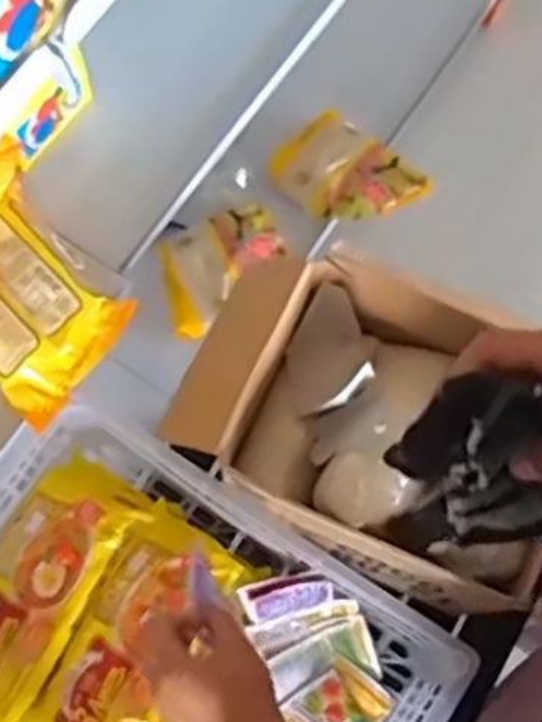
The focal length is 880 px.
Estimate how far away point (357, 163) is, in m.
1.257
